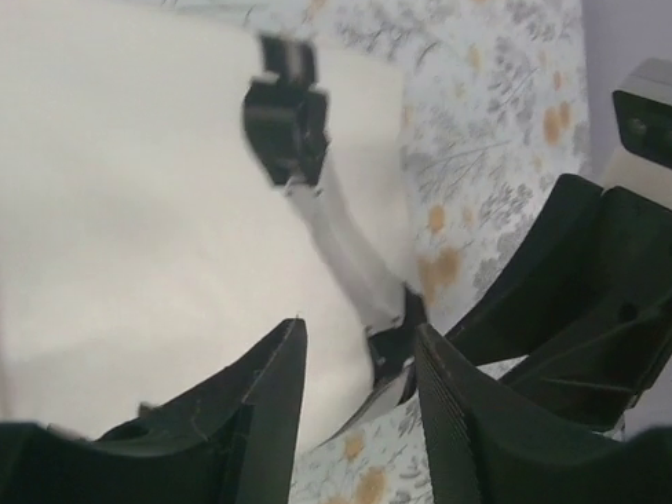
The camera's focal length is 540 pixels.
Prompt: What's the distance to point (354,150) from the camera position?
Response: Looks like 30.4 centimeters.

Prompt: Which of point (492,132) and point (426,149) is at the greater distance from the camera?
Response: I'd go with point (492,132).

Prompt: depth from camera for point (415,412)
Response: Close to 38.5 centimeters.

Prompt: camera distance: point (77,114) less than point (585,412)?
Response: yep

